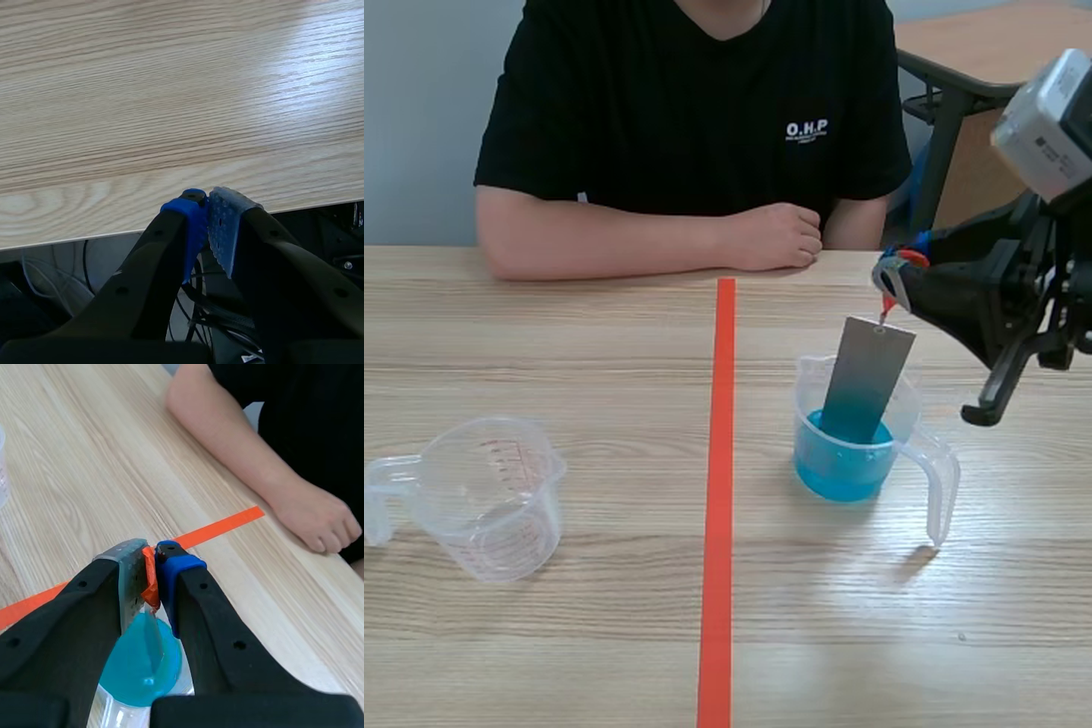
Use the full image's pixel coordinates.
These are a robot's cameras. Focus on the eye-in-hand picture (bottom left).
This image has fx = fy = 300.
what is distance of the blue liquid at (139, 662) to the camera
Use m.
roughly 0.252 m

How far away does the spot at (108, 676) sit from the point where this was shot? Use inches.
roughly 9.4 in

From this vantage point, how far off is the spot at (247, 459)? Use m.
roughly 0.441 m

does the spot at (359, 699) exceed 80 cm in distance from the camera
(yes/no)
no

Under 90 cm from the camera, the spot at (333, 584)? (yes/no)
yes

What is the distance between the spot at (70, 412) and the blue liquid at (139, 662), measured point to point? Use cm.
roughly 39.5 cm

